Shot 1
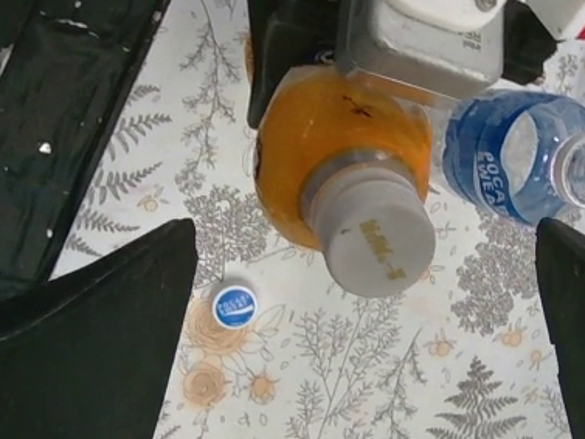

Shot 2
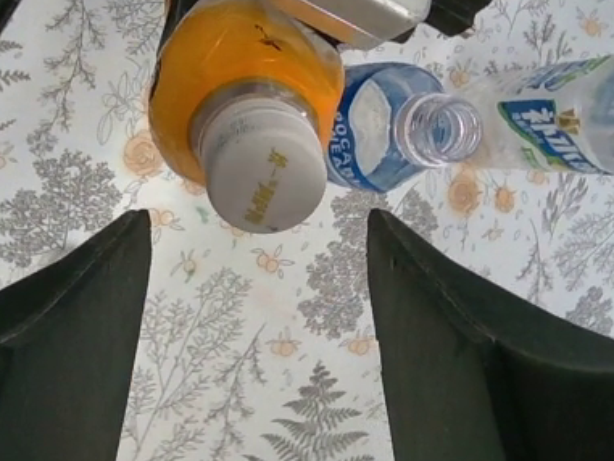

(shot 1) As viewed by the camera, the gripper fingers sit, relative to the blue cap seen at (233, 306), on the right.
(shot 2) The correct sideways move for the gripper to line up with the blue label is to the right.
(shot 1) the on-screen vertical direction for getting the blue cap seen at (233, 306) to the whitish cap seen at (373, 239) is up
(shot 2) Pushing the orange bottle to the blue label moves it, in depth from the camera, farther
